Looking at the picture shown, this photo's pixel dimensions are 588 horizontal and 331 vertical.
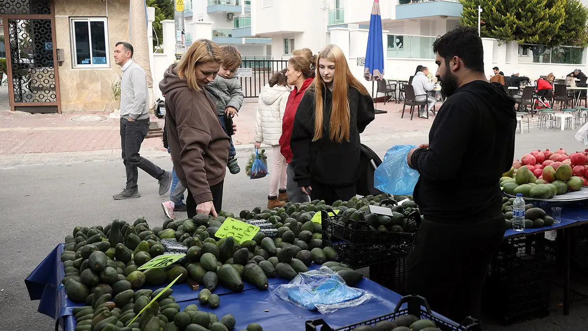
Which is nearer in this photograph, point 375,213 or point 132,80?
point 375,213

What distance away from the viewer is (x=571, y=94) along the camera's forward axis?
2184 centimetres

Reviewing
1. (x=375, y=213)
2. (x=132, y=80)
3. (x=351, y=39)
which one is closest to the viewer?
(x=375, y=213)

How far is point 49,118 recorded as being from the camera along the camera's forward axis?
53.5 feet

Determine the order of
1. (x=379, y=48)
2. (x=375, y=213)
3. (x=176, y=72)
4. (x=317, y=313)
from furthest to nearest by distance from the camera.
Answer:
(x=379, y=48)
(x=176, y=72)
(x=375, y=213)
(x=317, y=313)

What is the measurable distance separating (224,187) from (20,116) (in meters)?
10.7

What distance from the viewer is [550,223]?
12.9 feet

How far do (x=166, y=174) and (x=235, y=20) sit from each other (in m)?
44.3

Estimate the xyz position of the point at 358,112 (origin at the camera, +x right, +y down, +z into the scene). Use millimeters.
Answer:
(566, -466, 4672)

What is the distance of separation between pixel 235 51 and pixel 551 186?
351 centimetres

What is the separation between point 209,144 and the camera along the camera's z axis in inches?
160

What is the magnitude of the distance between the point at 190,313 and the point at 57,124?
46.9 feet

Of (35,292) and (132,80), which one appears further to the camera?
(132,80)

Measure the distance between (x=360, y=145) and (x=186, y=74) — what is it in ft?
5.75

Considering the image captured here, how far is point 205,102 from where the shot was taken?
4020 mm

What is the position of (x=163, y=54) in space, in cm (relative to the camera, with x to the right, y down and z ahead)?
(-452, -385, 1853)

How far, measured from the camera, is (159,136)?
45.0ft

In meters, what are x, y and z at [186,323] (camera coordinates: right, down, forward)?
(-0.48, 0.71, 2.40)

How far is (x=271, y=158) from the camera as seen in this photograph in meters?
11.4

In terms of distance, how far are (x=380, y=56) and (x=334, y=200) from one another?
14702 mm

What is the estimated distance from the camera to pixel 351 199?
14.2 ft

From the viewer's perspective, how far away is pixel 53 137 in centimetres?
1307

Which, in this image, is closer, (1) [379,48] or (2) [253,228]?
(2) [253,228]
